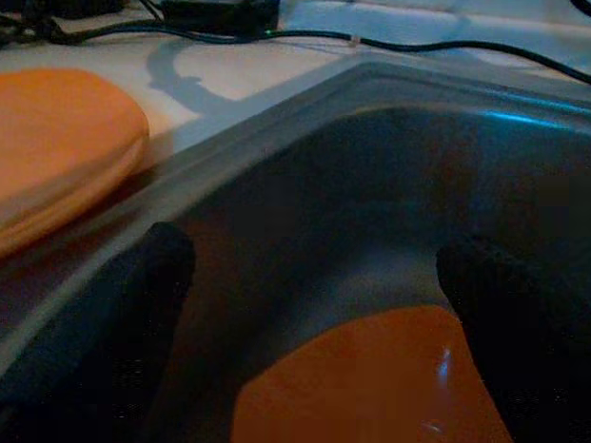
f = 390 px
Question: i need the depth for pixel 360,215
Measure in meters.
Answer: 0.312

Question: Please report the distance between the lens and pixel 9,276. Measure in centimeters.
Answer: 13.9

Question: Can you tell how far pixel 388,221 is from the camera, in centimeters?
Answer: 32.5

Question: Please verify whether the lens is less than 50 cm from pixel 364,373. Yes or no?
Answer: yes

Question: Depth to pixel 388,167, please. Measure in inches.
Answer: 11.8

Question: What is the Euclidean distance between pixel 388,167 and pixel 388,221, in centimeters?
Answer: 5.0

